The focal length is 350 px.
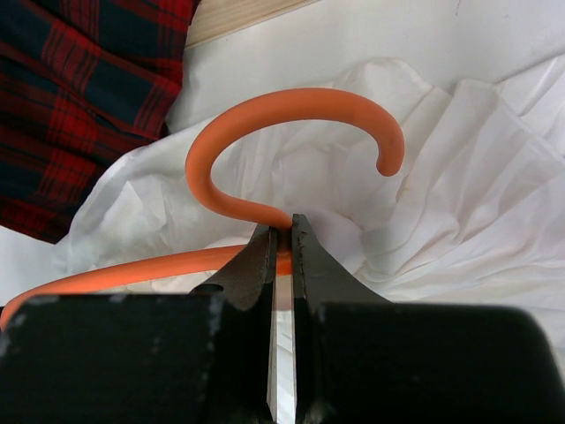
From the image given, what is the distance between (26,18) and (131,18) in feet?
0.288

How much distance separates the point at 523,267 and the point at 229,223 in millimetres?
223

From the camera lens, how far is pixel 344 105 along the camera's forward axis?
8.2 centimetres

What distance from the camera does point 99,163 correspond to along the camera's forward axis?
33.6 cm

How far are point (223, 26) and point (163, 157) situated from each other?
12.7 centimetres

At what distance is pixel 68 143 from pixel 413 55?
0.308 meters

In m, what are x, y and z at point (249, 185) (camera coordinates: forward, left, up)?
(0.265, 0.028, 0.023)

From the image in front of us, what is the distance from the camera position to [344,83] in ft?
0.881

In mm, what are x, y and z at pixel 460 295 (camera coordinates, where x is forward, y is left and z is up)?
(254, -129, -60)

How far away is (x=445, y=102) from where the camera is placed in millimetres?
249

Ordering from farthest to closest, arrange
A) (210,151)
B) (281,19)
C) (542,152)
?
(281,19) > (542,152) > (210,151)

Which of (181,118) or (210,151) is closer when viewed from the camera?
(210,151)

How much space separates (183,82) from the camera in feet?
1.037

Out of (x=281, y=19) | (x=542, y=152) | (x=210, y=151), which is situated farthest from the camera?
(x=281, y=19)

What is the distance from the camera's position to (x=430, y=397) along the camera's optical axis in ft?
0.105

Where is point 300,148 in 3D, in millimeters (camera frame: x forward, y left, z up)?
(265, -11, 50)

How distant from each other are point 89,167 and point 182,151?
91 millimetres

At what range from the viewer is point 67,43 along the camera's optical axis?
263mm

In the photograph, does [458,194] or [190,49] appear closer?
[458,194]

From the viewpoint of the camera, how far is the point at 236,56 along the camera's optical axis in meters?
0.298

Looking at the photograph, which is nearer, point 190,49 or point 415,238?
point 415,238

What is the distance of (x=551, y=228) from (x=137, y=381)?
0.280 m

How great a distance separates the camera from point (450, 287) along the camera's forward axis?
254mm
